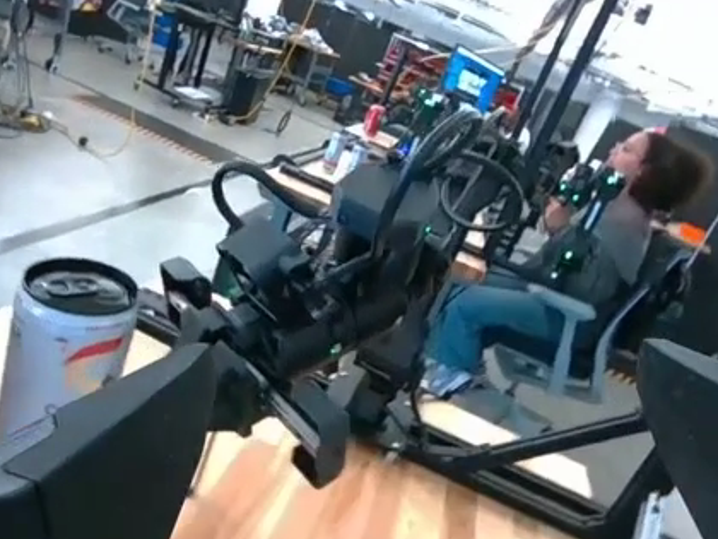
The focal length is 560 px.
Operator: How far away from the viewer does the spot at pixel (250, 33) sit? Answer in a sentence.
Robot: The z-distance from the camera to the spot at pixel (250, 33) is 5.11 metres.
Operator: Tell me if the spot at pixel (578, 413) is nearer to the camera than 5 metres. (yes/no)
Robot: Yes
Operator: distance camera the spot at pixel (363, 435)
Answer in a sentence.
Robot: The range from the camera to the spot at pixel (363, 435) is 0.74 metres.
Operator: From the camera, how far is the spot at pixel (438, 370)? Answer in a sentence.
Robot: Along the camera's viewing axis, the spot at pixel (438, 370) is 2.39 metres out.
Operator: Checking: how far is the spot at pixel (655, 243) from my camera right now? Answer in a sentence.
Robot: From where the picture was taken, the spot at pixel (655, 243) is about 2.13 metres away.
